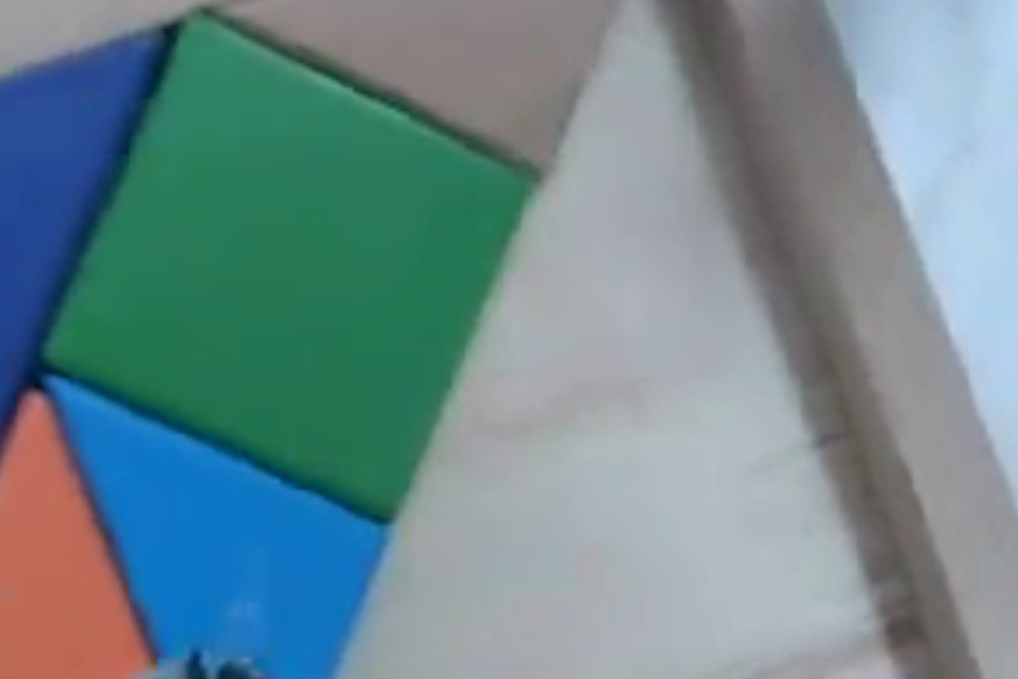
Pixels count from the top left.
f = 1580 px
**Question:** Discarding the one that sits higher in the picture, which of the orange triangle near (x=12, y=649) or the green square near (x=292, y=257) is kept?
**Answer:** the orange triangle

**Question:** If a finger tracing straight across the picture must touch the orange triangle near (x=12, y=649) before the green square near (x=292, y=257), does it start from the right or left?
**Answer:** left

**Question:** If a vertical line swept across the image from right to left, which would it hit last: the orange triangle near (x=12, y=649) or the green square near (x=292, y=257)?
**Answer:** the orange triangle

